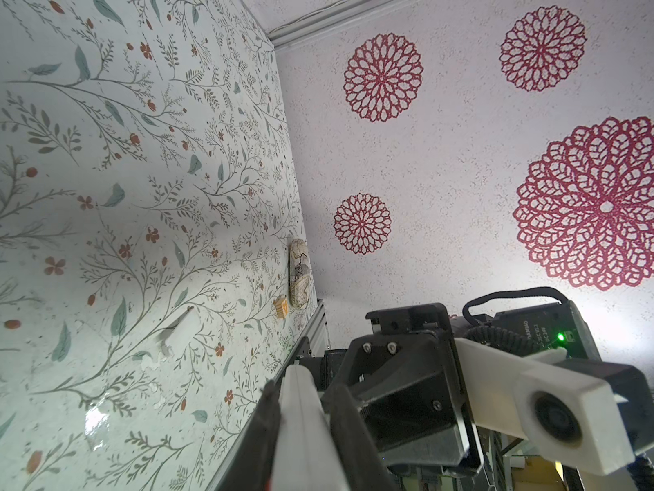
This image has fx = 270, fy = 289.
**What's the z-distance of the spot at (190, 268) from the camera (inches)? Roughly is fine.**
Looks like 13 in.

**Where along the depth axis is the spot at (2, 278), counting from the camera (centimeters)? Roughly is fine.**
Close to 16 cm.

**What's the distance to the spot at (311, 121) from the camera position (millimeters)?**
Around 807 mm.

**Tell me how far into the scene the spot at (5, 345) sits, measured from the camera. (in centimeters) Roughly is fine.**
Maybe 16 cm.

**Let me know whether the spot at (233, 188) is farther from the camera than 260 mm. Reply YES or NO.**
YES.

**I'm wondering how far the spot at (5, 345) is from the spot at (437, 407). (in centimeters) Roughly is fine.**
28 cm or so.

